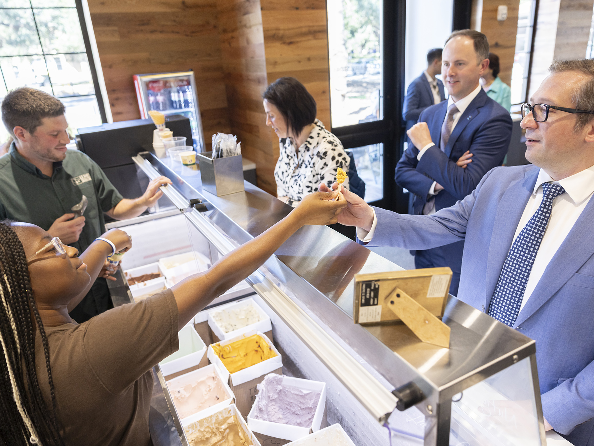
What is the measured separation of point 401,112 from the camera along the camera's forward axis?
17.1ft

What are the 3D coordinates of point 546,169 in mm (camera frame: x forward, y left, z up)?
(1334, -835, 180)

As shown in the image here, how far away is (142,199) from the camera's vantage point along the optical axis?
2347mm

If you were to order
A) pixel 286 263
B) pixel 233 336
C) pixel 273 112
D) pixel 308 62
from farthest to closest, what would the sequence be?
pixel 308 62 → pixel 273 112 → pixel 233 336 → pixel 286 263

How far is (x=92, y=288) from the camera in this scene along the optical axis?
7.39 feet

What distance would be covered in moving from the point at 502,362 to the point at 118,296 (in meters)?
1.84

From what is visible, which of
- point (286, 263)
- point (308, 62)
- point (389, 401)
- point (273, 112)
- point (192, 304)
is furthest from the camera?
point (308, 62)

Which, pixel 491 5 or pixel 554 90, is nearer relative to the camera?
pixel 554 90

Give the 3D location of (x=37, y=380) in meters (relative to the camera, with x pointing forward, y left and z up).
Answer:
(0.85, 0.55, -0.33)

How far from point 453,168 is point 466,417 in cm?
157

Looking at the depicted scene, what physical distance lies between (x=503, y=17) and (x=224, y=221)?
4756 millimetres

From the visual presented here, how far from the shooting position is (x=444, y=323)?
0.81 meters

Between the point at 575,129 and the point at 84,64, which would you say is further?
the point at 84,64

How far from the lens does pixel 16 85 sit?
429 cm

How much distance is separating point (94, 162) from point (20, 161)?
1.44 feet

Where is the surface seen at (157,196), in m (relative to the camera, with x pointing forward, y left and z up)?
(2.27, 0.79, 0.15)

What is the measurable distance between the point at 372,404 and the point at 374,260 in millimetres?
439

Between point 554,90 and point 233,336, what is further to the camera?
point 233,336

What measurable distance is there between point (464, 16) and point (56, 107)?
14.5ft

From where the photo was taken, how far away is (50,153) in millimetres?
2057

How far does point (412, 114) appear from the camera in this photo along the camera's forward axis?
439 centimetres

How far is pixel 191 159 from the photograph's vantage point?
2330mm

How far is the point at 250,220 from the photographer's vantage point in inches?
58.6
